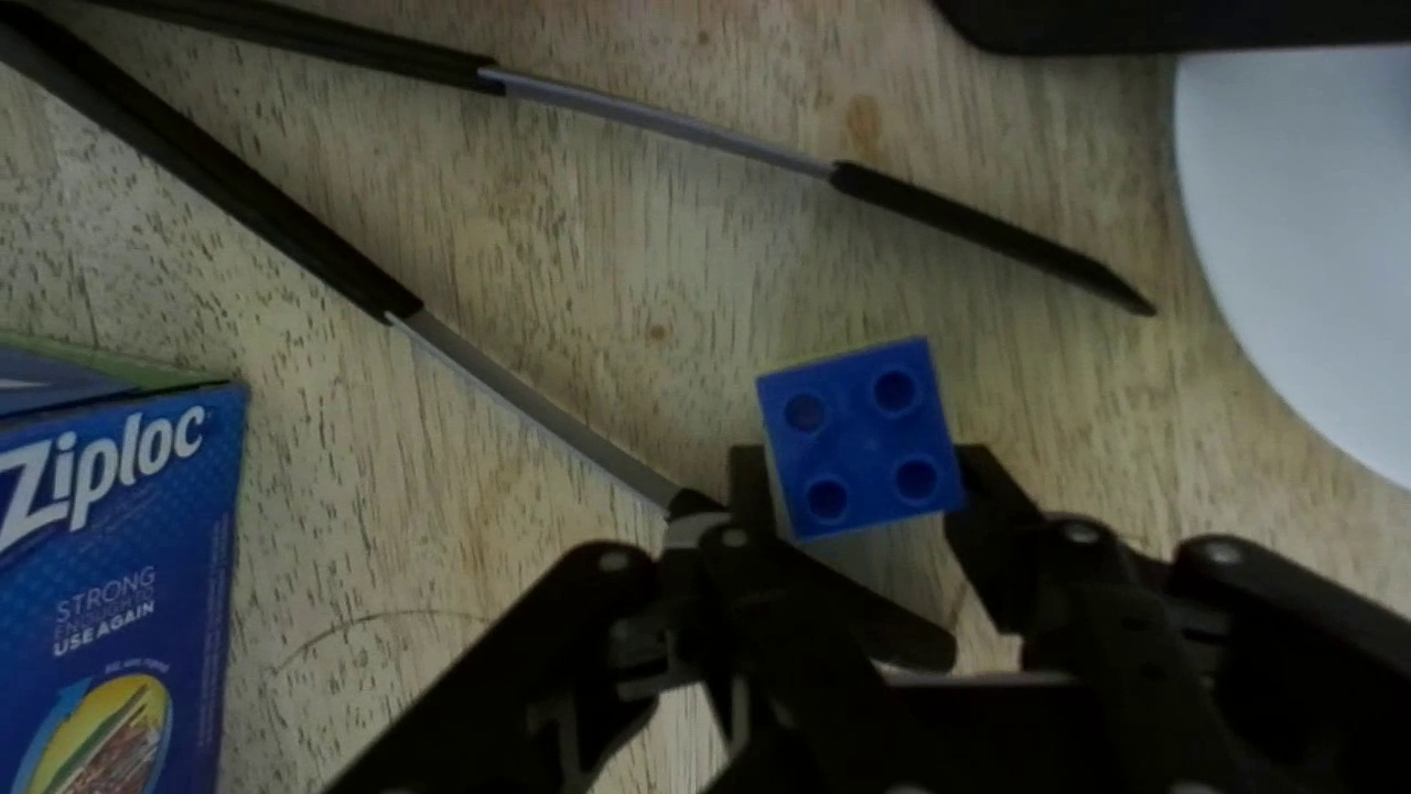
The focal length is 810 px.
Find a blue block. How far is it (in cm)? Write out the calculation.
Location: (866, 437)
Opposite edges: (839, 355), (879, 525)
Size in the image = sqrt((879 - 839)^2 + (525 - 355)^2) = 175 px
Physical size ≈ 3.2 cm
Distance = focal length * physical size / size in the image = 810 * 3.2 / 175 = 14.8 cm
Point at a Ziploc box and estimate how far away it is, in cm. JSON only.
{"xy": [122, 597], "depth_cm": 17.3}
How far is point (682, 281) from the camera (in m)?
0.187
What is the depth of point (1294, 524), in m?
0.175
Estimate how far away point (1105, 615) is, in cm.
9.7
